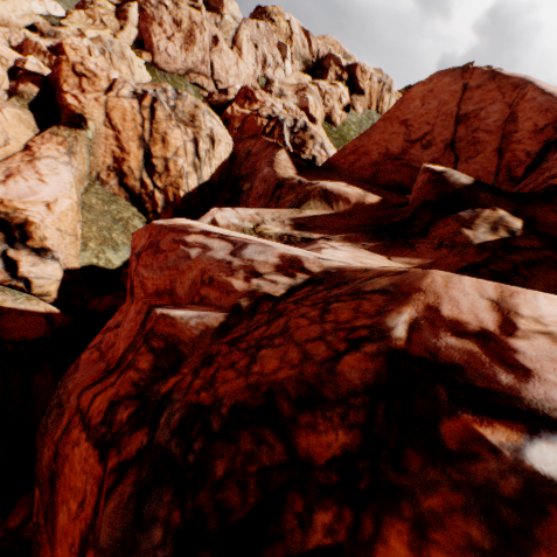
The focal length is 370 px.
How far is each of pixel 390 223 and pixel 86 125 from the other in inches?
728

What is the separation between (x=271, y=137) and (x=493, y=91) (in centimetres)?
1623

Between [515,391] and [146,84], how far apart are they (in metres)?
28.1

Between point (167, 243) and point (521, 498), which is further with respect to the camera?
point (167, 243)

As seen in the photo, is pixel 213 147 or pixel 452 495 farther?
pixel 213 147

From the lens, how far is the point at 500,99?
24.2 metres

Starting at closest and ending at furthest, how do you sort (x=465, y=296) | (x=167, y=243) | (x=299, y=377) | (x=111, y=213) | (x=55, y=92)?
(x=299, y=377)
(x=465, y=296)
(x=167, y=243)
(x=111, y=213)
(x=55, y=92)

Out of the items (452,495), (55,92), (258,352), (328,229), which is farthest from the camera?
(55,92)

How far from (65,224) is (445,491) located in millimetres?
18530

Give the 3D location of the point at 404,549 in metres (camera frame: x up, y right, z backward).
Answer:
(-2.51, 1.17, -3.45)

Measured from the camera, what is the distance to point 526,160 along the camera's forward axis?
2060 cm

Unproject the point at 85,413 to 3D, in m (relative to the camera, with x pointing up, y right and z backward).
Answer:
(-2.69, -3.84, -7.35)

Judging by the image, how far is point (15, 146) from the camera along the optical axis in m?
19.8

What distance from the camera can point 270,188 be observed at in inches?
884

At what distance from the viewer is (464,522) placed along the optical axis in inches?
124

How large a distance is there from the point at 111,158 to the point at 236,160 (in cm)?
961

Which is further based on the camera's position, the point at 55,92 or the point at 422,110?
the point at 422,110

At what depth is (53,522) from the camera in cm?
787

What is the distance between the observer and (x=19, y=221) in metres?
15.8

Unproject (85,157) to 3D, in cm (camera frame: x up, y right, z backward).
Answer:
(714, -1135, -2190)

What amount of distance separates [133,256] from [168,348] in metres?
4.89

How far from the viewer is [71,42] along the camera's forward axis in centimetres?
2670

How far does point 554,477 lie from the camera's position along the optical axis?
2.90m
